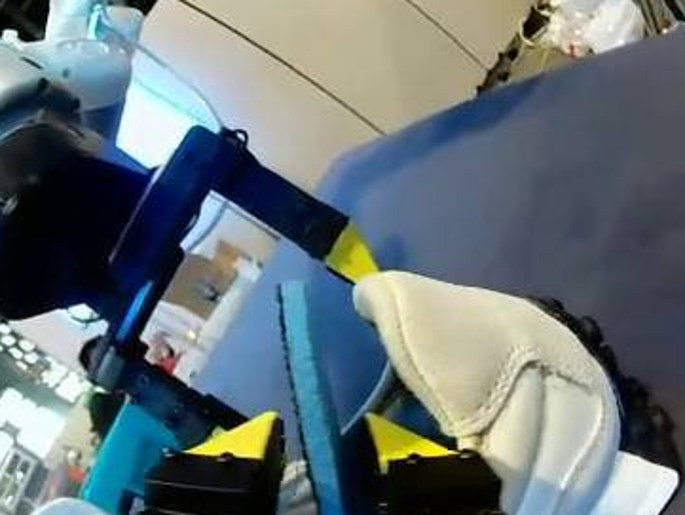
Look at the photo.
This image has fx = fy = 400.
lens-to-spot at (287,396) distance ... 41.7 cm.
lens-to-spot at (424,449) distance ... 9.1 cm.
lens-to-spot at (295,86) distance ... 198.2 cm.
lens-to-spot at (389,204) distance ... 48.6 cm.
